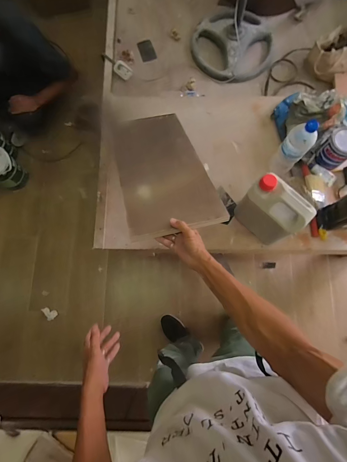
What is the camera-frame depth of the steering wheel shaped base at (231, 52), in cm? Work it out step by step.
Edges: (190, 44), (272, 44)
Real size across the view ≈ 39.7 cm
Size in the image = 272 - 190 = 82 px
Focal length ≈ 260 px
Depth = focal length · real size / size in the image = 260 · 39.7 / 82 = 125.9 cm
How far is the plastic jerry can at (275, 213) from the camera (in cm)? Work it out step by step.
Edges: (252, 185), (301, 230)
Real size across the view ≈ 20.4 cm
Size in the image = √((301 - 252)² + (230 - 185)²) = 67 px
Depth = focal length · real size / size in the image = 260 · 20.4 / 67 = 79.2 cm
